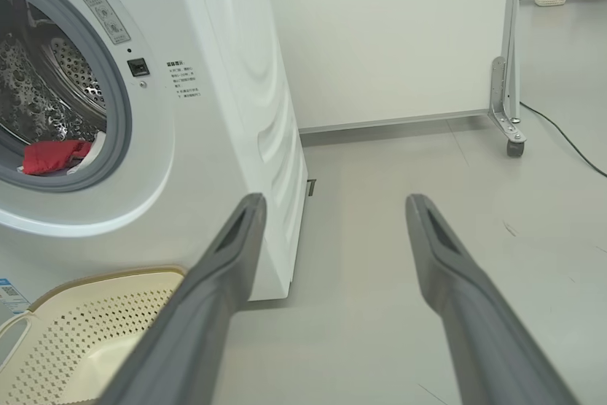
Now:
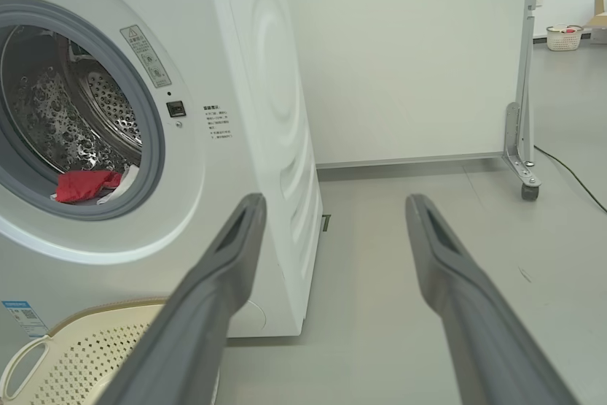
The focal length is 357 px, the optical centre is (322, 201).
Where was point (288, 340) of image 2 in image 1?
[275, 303]
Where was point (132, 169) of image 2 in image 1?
[100, 136]
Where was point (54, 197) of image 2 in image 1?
[21, 169]
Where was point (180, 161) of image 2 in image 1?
[148, 124]
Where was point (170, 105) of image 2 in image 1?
[132, 63]
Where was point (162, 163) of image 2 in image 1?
[129, 128]
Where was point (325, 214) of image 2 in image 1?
[310, 179]
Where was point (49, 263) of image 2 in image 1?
[24, 239]
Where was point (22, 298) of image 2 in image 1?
[2, 275]
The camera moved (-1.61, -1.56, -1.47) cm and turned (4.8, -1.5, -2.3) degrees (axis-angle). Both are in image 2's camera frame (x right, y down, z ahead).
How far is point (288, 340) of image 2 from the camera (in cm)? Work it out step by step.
Match in image 1: (275, 303)
Lens distortion: small
Corrected for the turn = (275, 303) rotated by (-4.8, 1.5, 2.3) degrees = (279, 334)
Disparity in x = 279 − 288 = -9 px, too small to triangulate
Depth ≈ 68.2 cm
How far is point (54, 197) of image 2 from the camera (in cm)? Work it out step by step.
Match in image 1: (21, 169)
Lens distortion: too large to triangulate
Depth ≈ 58.4 cm
